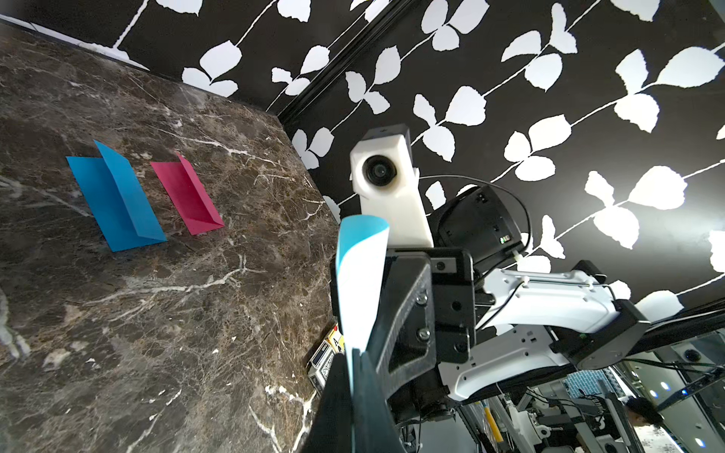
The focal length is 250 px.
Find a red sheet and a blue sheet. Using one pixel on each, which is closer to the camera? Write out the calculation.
Red sheet: pixel (186, 200), depth ≈ 38.8 cm
Blue sheet: pixel (118, 196), depth ≈ 31.1 cm
Compare the depths: 31.1 < 38.8
Closer to the camera: blue sheet
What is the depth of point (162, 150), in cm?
39.8
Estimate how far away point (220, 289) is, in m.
0.363
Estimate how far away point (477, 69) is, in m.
0.675
